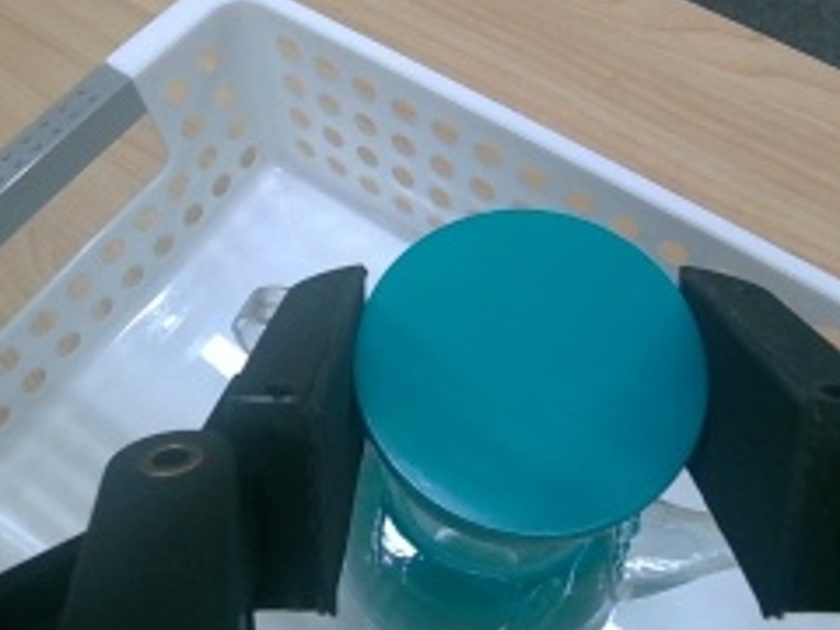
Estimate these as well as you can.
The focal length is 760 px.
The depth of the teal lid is 0.084 meters.
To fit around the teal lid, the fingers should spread 0.038 meters.
